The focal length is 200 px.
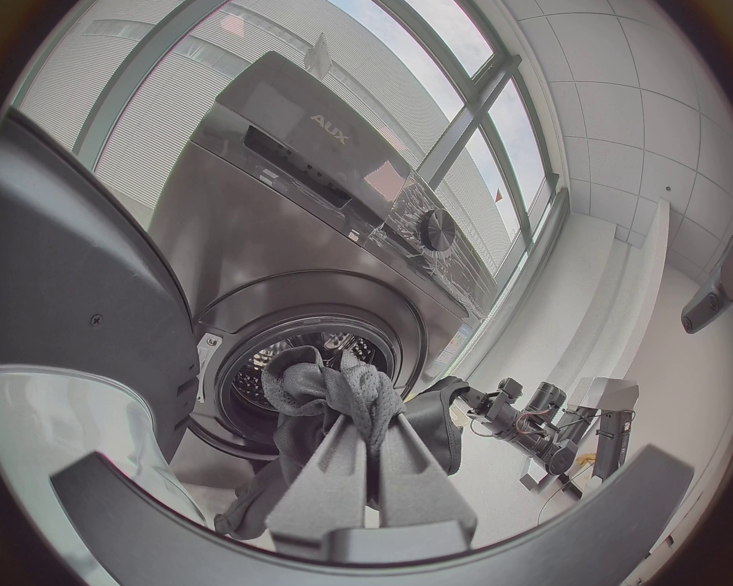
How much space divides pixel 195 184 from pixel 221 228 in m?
0.050

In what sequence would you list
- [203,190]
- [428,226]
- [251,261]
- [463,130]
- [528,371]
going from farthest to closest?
[528,371]
[463,130]
[428,226]
[251,261]
[203,190]

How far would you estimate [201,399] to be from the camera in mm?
228

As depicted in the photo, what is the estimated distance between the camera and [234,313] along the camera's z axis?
0.686ft

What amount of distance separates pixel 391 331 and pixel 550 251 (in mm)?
2692

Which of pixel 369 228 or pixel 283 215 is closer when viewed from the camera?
pixel 283 215

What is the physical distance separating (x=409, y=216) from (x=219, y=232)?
0.213 m

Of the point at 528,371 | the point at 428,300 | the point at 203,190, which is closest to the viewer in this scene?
the point at 203,190

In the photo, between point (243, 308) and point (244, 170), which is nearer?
point (244, 170)

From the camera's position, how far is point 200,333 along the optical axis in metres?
0.197

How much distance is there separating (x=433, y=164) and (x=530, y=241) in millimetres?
1745

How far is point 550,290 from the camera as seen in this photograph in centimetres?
180.0

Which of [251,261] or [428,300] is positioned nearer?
[251,261]

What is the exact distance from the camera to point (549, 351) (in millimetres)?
1649

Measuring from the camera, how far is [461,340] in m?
0.449

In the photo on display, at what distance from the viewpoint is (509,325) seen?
200.0 centimetres

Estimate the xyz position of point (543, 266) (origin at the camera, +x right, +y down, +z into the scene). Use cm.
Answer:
(207.3, -30.8, 187.9)

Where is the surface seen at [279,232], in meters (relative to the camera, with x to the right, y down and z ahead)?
(-0.089, -0.061, 0.191)

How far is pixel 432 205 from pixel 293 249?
0.189 m

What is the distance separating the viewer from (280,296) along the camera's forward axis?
226 mm

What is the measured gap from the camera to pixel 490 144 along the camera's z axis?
1118 mm

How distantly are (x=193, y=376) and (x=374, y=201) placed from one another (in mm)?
271

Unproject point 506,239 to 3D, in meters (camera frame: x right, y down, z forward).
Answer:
(1.447, -0.555, 1.791)
